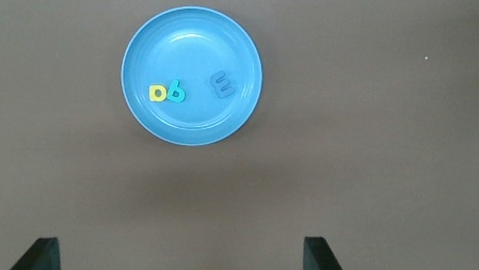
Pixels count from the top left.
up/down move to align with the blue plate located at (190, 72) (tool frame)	Up by 0.050 metres.
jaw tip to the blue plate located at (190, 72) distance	0.444 metres.
